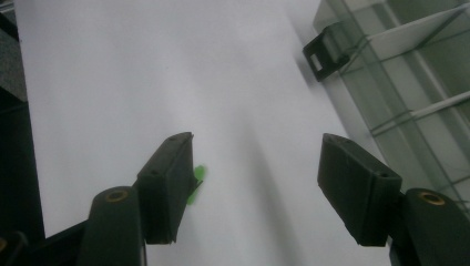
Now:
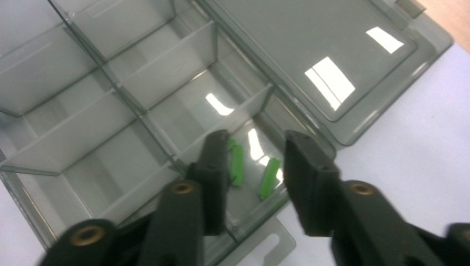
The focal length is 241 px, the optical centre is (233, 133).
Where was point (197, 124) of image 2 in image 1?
out of view
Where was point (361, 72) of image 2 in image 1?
out of view
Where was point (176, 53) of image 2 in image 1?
out of view
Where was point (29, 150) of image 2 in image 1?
[431, 108]
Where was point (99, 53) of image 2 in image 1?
[430, 39]
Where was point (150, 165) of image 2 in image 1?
[456, 154]
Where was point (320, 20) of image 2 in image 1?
out of view
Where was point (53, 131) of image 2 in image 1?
[457, 98]
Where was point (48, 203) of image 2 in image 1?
hidden
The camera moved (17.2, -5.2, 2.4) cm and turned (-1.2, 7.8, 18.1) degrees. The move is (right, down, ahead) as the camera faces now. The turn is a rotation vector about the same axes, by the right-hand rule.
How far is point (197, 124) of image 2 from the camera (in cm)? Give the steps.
In image 1: out of view, so can't triangulate
Depth ≈ 15.7 cm
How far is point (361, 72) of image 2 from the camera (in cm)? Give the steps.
In image 1: out of view, so can't triangulate
Depth ≈ 16.8 cm
